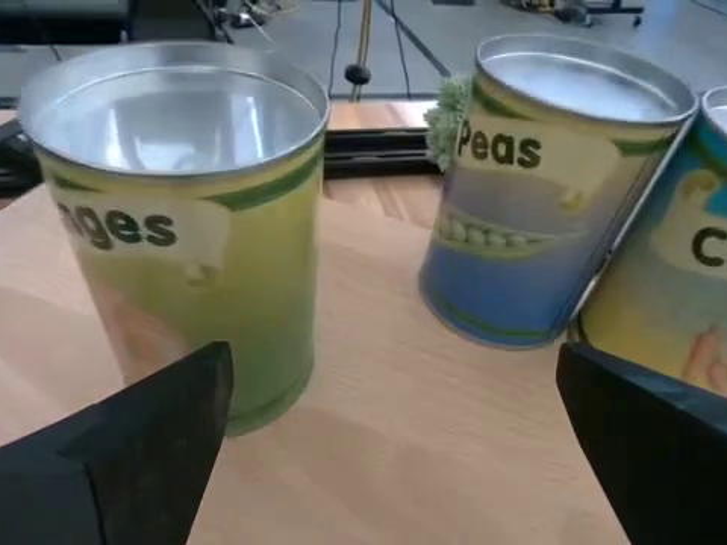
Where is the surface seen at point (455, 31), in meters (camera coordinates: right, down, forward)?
(0.664, -1.754, 3.570)

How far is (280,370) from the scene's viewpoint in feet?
0.49

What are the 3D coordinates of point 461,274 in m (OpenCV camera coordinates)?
(0.036, 0.001, 0.184)

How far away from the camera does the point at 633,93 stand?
0.496 feet

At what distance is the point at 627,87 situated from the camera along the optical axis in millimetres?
154

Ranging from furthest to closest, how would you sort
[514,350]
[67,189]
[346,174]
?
[346,174]
[514,350]
[67,189]

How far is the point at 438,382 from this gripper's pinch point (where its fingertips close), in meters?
0.08

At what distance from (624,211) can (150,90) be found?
138 mm

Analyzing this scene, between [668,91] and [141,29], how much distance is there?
366 millimetres

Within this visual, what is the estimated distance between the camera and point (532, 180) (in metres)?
0.15

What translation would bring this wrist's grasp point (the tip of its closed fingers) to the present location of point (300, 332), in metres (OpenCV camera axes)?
(-0.028, -0.001, 0.038)

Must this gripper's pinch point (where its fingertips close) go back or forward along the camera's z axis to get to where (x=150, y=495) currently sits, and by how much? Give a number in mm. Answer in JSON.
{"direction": "back", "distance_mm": 38}

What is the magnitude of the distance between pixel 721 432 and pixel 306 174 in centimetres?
8.6

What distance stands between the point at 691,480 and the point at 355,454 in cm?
10.4

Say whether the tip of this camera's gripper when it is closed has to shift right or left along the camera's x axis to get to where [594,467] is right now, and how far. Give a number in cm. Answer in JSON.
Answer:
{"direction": "right", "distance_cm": 3.6}

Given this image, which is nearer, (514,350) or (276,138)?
(276,138)

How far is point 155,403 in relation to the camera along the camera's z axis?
0.07 meters

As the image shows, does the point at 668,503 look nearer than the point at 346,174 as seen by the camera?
Yes

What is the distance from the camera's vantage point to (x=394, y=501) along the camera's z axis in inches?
5.83

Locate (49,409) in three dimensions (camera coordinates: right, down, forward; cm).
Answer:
(-10.3, 4.5, 15.8)

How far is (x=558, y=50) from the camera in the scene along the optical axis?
0.17 m

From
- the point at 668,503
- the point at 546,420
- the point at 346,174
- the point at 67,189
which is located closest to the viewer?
the point at 668,503

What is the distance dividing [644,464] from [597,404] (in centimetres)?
1.4

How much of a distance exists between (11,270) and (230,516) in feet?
0.47

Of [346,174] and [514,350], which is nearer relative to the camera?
[514,350]

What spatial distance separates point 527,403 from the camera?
0.18m

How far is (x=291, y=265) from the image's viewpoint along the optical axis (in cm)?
12.3
